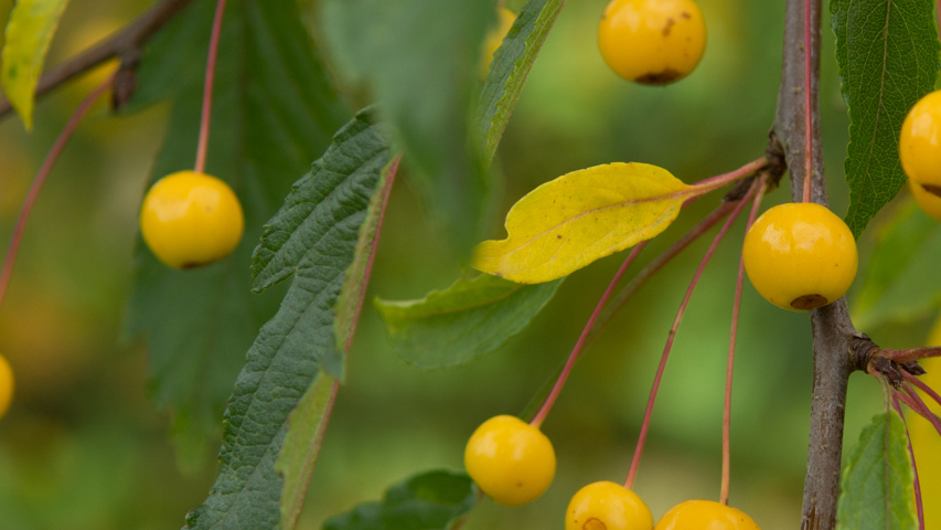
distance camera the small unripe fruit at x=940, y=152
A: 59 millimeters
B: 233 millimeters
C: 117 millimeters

C

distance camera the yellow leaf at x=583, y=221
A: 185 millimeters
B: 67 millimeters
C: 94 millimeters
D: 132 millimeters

D

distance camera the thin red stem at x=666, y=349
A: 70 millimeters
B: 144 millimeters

B

